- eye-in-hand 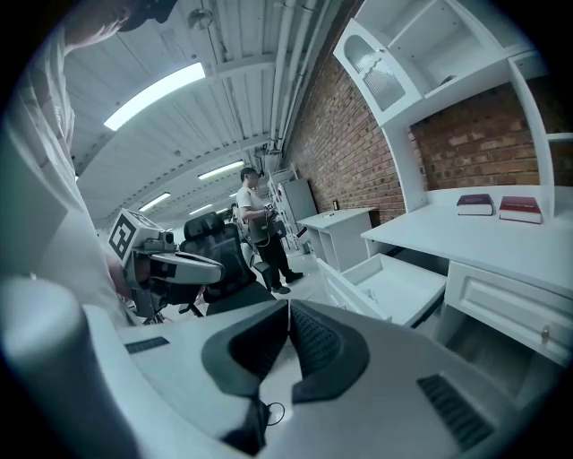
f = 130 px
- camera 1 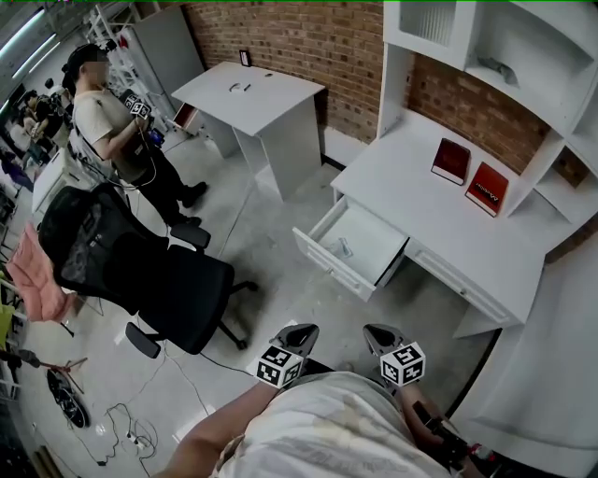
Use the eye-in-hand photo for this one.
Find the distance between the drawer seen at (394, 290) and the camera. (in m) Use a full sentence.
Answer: The camera sees the drawer seen at (394, 290) at a depth of 0.43 metres.
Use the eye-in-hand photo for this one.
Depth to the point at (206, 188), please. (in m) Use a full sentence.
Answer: Measured from the camera, the point at (206, 188) is 3.83 metres away.
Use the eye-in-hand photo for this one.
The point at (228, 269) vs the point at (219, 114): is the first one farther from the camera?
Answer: no
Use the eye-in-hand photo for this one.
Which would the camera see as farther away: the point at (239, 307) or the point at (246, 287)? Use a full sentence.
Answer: For the point at (239, 307) versus the point at (246, 287), the deeper object is the point at (246, 287).
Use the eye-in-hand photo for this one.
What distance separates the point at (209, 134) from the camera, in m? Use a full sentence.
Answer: The distance between the camera and the point at (209, 134) comes out to 2.06 metres.
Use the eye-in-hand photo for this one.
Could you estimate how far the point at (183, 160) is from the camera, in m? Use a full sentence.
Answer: The distance between the camera and the point at (183, 160) comes out to 2.35 metres.
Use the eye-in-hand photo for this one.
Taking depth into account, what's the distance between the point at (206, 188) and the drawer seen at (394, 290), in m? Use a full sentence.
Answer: The distance from the point at (206, 188) to the drawer seen at (394, 290) is 4.86 metres.
